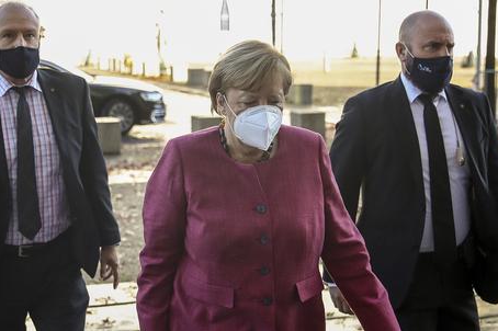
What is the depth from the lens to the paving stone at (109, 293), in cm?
768.4
